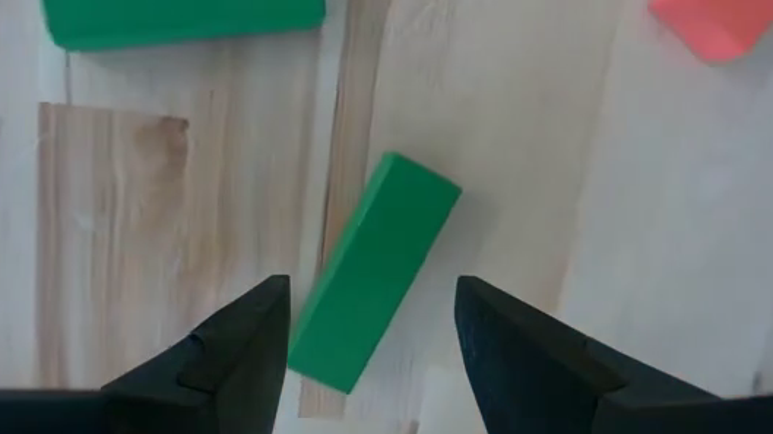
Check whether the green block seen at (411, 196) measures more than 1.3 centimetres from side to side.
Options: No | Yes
Yes
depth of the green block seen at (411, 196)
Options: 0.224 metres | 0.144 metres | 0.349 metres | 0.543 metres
0.144 metres
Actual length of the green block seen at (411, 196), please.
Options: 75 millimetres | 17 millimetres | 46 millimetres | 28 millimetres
75 millimetres
